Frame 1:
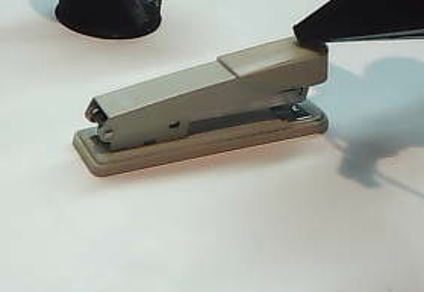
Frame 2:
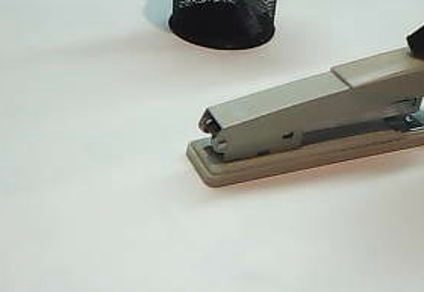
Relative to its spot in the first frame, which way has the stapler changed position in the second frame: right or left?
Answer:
Right
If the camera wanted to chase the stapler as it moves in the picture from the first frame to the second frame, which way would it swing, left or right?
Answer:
Right
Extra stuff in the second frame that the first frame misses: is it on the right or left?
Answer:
Left
